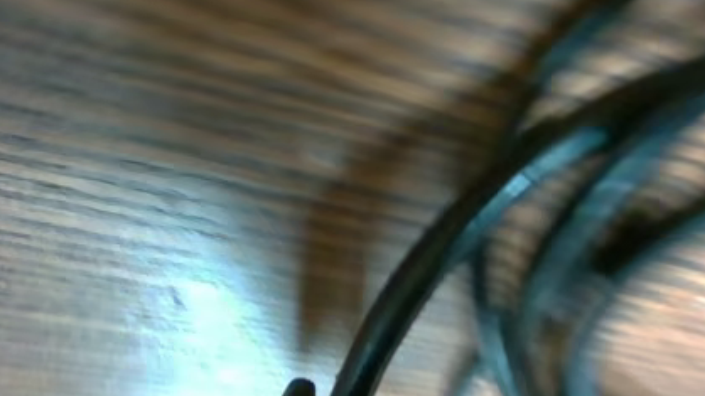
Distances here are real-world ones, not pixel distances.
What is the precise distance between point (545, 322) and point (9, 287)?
0.09 metres

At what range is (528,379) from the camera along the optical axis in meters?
0.11

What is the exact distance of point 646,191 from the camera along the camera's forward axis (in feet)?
0.25

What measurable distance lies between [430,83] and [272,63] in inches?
0.73

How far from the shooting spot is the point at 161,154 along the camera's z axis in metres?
0.07

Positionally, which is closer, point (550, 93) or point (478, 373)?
point (550, 93)

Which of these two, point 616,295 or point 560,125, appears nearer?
point 560,125

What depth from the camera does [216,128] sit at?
6.7 centimetres

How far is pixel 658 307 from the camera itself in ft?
0.31

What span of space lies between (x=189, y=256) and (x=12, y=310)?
32 millimetres

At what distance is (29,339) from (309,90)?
0.07 meters

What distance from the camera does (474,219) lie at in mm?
78

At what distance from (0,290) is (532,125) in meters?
0.08

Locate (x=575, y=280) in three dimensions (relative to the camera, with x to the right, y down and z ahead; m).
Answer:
(0.036, 0.013, 0.088)

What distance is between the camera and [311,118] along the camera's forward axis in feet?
0.22

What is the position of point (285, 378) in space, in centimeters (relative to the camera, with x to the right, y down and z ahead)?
(-1.3, 3.4, 10.2)

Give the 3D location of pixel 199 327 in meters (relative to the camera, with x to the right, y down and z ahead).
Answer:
(-0.026, 0.022, 0.091)

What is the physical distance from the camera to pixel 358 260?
82 millimetres

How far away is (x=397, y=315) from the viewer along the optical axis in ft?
0.29

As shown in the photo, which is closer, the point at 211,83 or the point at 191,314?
the point at 211,83

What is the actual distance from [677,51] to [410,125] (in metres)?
0.03
